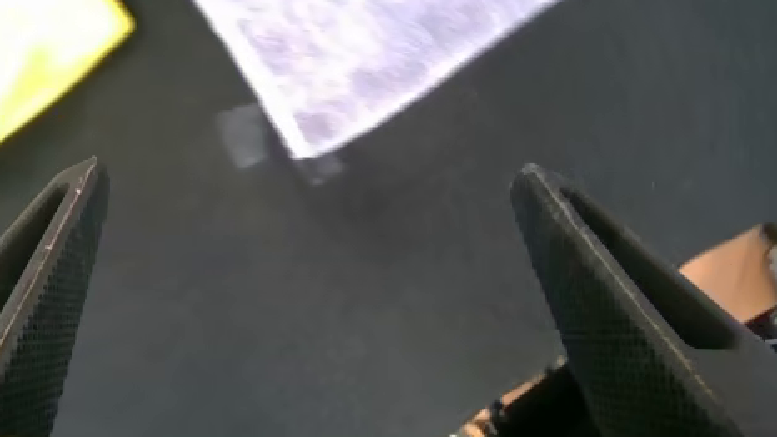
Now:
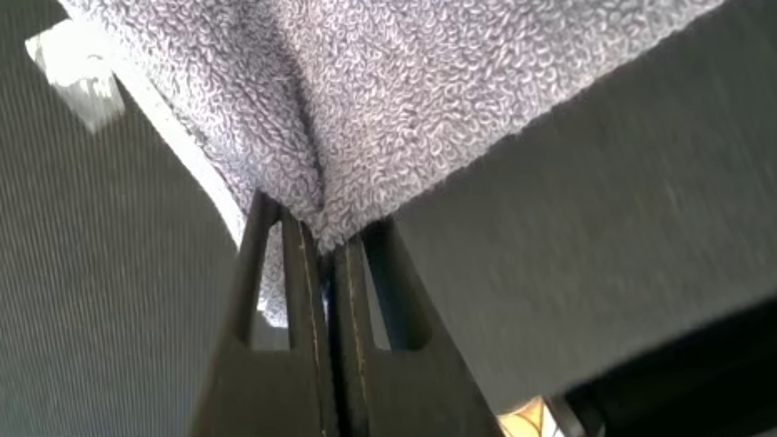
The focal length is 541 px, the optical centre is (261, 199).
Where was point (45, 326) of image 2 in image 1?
[155, 326]
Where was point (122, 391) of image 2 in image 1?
[198, 390]
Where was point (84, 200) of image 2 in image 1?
[212, 224]
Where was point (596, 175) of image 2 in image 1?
[511, 220]
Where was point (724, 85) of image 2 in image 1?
[565, 171]
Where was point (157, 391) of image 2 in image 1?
[225, 390]
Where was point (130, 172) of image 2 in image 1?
[247, 205]
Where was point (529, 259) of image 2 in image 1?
[480, 276]
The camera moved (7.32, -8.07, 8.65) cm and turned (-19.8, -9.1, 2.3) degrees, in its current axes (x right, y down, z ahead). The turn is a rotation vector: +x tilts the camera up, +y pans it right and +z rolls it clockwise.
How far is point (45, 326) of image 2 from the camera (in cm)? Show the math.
In image 1: (155, 326)
Lens distortion: small
Without the rotation = (155, 326) rotated by (19.8, 9.1, -2.3) degrees = (246, 138)
Disparity in x = 246 − 45 = 201 px
Pixels from centre = 246 − 261 = -15 px
Depth = (focal length × move right − pixels from centre × move ahead) / disparity = (541 × 7.32 − (-15) × 8.65) / 201 = (3960.12 − (-129.75)) / 201 = 4089.87 / 201 = 20.3 cm
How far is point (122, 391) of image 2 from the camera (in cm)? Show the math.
In image 1: (198, 390)
Lens distortion: small
Without the rotation = (198, 390) rotated by (19.8, 9.1, -2.3) degrees = (290, 195)
Disparity in y = 195 − 391 = -196 px
Pixels from centre = 195 − 199 = -4 px
Depth = (focal length × move down − pixels from centre × move ahead) / disparity = (541 × (-8.07) − (-4) × 8.65) / (-196) = (-4365.87 − (-34.6)) / (-196) = -4331.27 / (-196) = 22.1 cm
